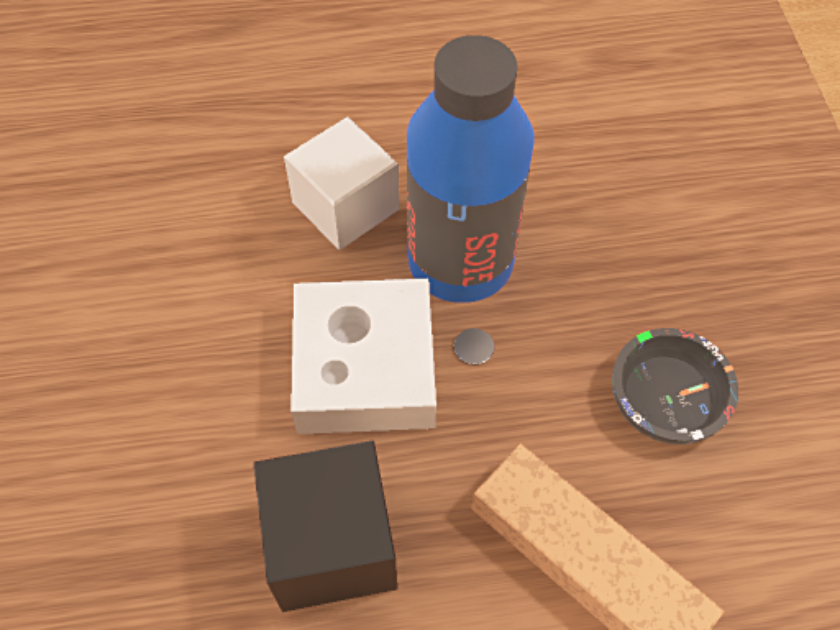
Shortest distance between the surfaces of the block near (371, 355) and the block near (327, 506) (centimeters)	2
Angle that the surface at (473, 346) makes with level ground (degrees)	0
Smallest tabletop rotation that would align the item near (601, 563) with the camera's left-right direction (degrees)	43
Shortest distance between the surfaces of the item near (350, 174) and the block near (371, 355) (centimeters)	3
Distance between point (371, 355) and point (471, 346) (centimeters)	5
